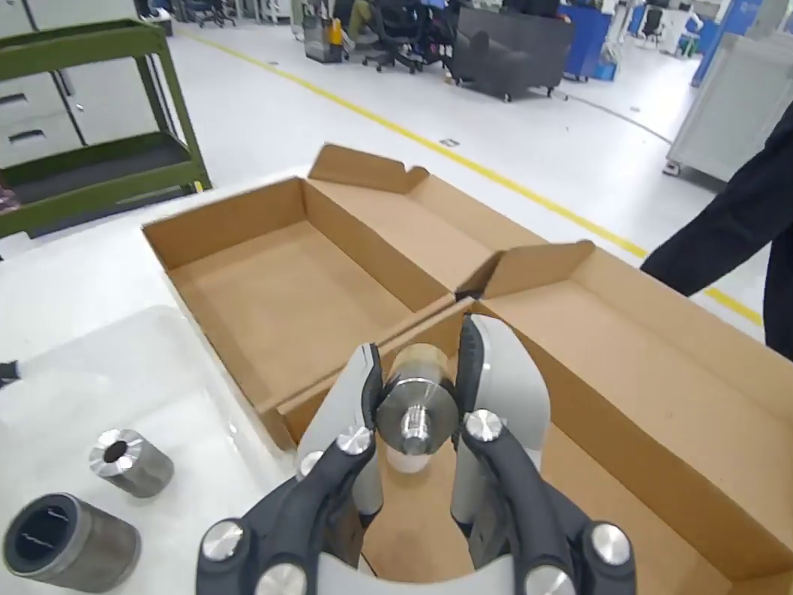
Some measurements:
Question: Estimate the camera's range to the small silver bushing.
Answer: About 25.3cm.

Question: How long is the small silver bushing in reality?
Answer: About 6.2cm.

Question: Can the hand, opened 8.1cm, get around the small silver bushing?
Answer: Yes.

